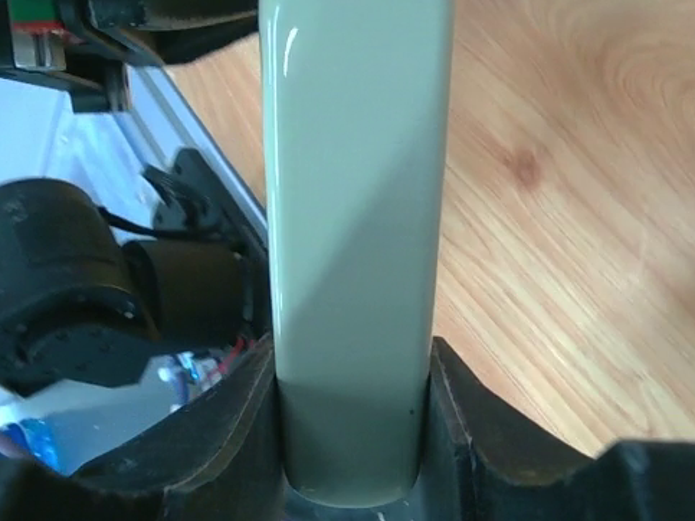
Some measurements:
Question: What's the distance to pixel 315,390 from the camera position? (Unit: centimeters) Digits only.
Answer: 11.9

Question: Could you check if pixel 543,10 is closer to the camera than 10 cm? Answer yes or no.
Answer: No.

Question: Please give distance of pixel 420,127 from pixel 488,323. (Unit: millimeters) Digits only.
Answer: 152

